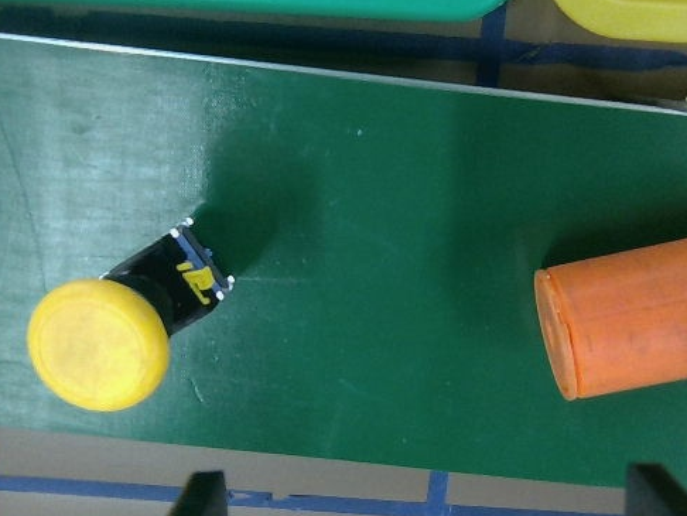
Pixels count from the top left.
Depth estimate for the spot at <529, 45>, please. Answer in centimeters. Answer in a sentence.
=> The spot at <529, 45> lies at roughly 28.0 centimeters from the camera.
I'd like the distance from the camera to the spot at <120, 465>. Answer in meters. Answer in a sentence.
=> The spot at <120, 465> lies at roughly 0.358 meters from the camera.
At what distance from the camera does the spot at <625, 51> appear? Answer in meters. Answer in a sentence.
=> From the viewpoint of this photo, the spot at <625, 51> is 0.278 meters away.
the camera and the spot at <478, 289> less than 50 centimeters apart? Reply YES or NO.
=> YES
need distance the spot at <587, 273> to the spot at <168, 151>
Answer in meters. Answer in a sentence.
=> A straight line from the spot at <587, 273> to the spot at <168, 151> would be 0.151 meters long.
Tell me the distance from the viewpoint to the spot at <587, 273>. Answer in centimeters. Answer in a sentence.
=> The camera sees the spot at <587, 273> at a depth of 21.8 centimeters.
